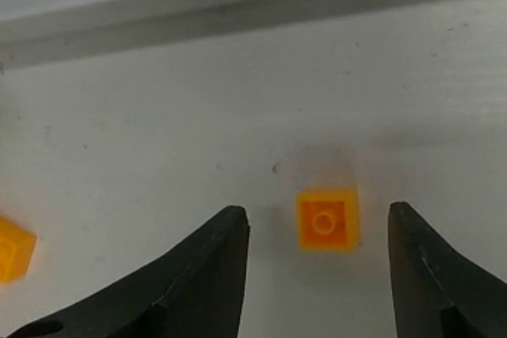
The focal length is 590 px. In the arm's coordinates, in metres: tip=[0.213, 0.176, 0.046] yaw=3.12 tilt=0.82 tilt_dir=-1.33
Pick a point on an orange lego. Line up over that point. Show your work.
Orange lego: at (329, 222)
Spot straight below the gripper: (335, 203)
Gap right in the picture ≈ -0.002 m
Gap up in the picture ≈ -0.005 m
Picture right, in the arm's axes = (cos(yaw), sin(yaw)) = (cos(3.12), sin(3.12)) = (-1.000, 0.022)
Picture up, in the arm's axes = (-sin(yaw), cos(yaw)) = (-0.022, -1.000)
Move = gap right · picture right + gap up · picture up = -0.002 · (-1.000, 0.022) + (-0.005) · (-0.022, -1.000) = (0.002, 0.005) m
Target = tip + move = (0.213, 0.176) + (0.002, 0.005) = (0.215, 0.181) m
Length of the move = √(0.002² + 0.005²) = 0.005 m
Lined up to begin with (within 0.02 m)? 0.005 < 0.02, so yes
